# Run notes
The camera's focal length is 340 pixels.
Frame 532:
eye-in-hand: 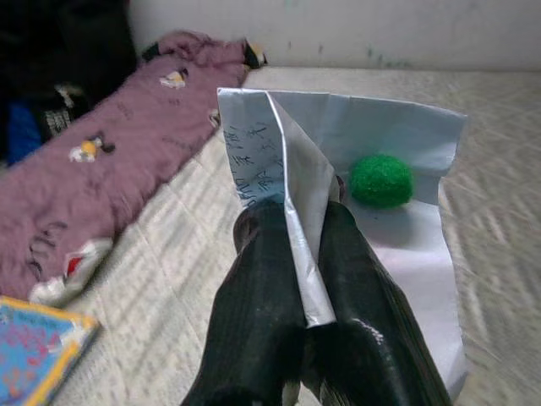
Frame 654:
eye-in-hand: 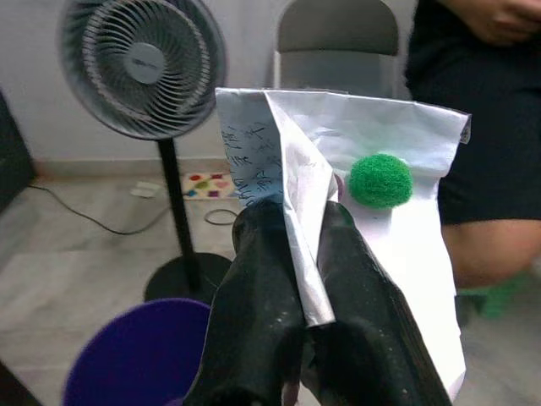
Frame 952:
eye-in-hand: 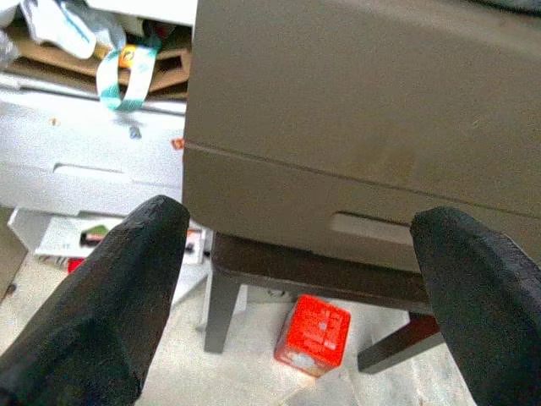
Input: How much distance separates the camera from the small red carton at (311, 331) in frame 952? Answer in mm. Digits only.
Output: 666
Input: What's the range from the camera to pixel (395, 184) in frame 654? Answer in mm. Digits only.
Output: 107
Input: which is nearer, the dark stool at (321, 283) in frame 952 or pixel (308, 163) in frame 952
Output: pixel (308, 163) in frame 952
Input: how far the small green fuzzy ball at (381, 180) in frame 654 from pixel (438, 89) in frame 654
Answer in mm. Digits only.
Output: 610
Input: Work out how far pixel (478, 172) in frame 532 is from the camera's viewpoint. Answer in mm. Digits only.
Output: 733
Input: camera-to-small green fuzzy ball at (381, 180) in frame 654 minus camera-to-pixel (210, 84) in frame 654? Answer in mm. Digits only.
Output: -483
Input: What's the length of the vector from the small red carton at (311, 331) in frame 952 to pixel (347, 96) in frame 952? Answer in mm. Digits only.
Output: 551
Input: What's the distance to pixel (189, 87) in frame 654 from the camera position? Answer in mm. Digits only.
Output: 590
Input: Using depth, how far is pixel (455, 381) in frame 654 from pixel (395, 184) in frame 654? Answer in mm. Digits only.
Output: 63
